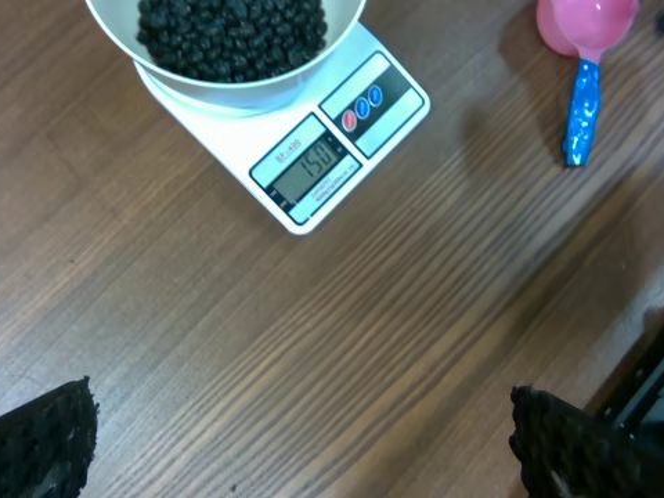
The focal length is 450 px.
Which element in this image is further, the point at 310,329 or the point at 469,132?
the point at 469,132

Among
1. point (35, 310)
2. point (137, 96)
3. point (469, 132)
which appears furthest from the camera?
point (469, 132)

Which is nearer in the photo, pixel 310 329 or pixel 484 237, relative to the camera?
pixel 310 329

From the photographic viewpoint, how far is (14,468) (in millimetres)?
69

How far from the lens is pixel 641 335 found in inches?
14.63

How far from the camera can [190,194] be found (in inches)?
13.14

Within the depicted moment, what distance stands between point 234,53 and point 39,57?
0.17 m

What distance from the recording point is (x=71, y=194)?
1.057ft

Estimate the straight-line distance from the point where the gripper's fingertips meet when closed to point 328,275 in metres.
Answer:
0.25

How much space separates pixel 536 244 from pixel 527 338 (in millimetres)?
75

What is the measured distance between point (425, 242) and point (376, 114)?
0.346ft

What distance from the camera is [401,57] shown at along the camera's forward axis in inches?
14.56

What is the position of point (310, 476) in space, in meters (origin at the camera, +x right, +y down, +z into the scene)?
(-0.016, 0.165, 0.324)

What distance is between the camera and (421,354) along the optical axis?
1.130 feet

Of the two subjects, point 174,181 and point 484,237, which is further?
point 484,237

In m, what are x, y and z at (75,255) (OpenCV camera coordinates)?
(-0.187, 0.005, 0.318)

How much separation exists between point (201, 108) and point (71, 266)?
0.15m

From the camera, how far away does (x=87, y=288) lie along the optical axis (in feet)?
1.04

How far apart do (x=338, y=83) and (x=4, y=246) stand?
0.27m

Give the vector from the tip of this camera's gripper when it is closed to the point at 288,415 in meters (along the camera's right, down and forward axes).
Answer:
(-0.027, 0.088, 0.231)

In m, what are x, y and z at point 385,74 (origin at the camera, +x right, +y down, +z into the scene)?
(0.040, -0.133, 0.343)

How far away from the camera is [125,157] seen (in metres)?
0.33

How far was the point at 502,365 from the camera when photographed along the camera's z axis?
353 millimetres

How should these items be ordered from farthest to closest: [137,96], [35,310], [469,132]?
[469,132] > [137,96] > [35,310]

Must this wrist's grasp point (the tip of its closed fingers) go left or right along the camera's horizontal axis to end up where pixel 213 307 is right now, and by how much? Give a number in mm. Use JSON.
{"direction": "left", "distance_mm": 83}

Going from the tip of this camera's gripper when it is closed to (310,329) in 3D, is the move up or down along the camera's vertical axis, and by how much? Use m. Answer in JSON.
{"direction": "down", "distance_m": 0.026}

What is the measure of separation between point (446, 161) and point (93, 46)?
290 millimetres
